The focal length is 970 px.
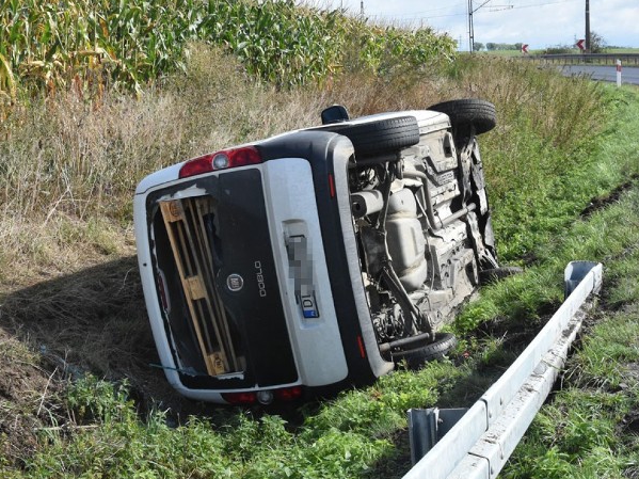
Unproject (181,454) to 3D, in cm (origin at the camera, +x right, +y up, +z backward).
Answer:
(-78, -122, -551)

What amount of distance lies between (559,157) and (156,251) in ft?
32.5

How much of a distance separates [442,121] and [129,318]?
3.04 m

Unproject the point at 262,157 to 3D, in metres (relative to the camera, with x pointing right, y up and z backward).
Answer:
(-0.33, 0.49, -5.75)

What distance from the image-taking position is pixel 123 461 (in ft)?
17.2

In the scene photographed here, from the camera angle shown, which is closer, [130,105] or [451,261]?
[451,261]

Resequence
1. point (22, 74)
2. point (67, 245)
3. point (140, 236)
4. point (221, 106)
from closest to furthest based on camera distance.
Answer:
point (140, 236) → point (67, 245) → point (22, 74) → point (221, 106)

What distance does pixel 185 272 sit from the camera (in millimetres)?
6119

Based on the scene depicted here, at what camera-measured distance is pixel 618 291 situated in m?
7.03

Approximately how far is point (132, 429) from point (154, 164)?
3915mm

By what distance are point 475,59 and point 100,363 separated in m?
17.9

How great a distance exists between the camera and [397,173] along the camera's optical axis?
680 centimetres

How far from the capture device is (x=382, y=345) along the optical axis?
6.15 meters

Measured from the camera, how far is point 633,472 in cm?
422

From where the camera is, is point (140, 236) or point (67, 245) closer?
point (140, 236)

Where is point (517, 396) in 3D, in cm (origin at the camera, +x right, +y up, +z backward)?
(92, -73, -459)

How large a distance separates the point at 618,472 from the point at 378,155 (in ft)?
9.47

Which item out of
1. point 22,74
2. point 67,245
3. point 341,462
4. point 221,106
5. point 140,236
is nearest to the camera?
point 341,462

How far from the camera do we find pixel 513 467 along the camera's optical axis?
4427mm

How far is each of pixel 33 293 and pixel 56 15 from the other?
3.85m

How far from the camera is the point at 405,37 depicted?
22.8 metres

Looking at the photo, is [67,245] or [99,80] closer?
[67,245]

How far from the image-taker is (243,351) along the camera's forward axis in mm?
6093
